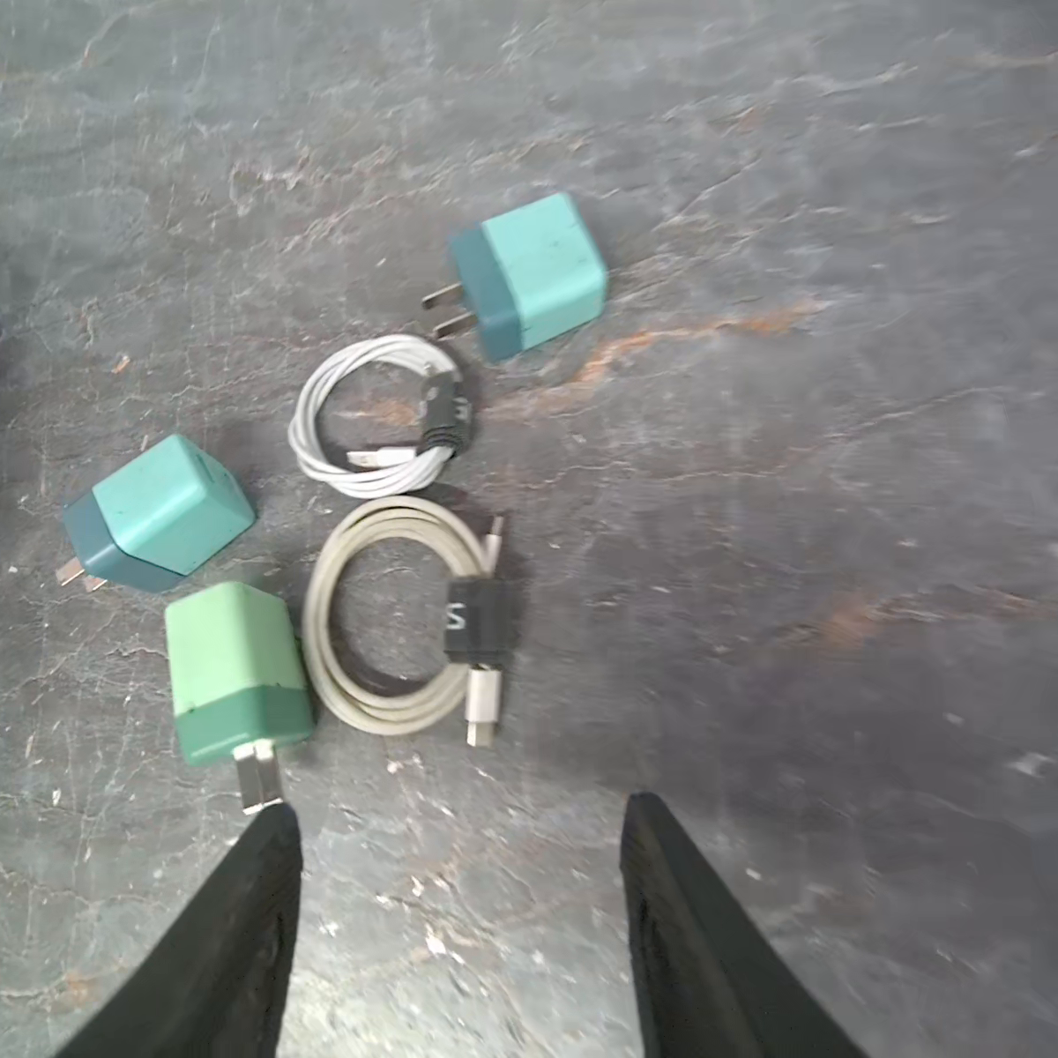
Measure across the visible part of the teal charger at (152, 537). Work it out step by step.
Physical size ≈ 4.2 cm
Endpoints: (109, 477), (182, 578)
Apparent size = √((182 − 109)² + (578 − 477)²) = 125 px
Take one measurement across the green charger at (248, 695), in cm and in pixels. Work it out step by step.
Physical size ≈ 3.9 cm
Endpoints: (175, 711), (306, 683)
Apparent size = √((306 − 175)² + (711 − 683)²) = 134 px
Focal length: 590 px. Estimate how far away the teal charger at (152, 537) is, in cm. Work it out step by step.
Depth = focal length × physical size ÷ apparent size = 590 × 4.2 ÷ 125 = 19.8 cm
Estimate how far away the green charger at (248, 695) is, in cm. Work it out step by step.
Depth = focal length × physical size ÷ apparent size = 590 × 3.9 ÷ 134 = 17.2 cm
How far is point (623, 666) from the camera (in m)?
0.190
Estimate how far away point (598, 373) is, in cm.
21.9
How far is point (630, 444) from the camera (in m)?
0.209
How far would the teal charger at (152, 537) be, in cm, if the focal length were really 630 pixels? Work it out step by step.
Depth = focal length × physical size ÷ apparent size = 630 × 4.2 ÷ 125 = 21.2 cm
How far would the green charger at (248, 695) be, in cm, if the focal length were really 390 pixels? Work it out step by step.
Depth = focal length × physical size ÷ apparent size = 390 × 3.9 ÷ 134 = 11.4 cm
